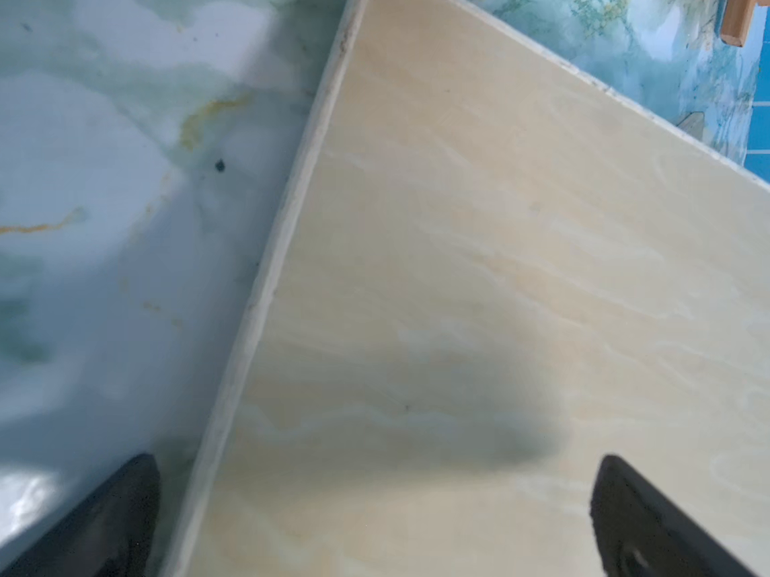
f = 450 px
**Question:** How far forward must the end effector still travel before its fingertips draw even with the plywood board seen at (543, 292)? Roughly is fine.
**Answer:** 5 cm

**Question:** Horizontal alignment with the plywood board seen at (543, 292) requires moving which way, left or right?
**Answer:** Right

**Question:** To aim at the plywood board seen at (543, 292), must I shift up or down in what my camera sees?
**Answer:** Up

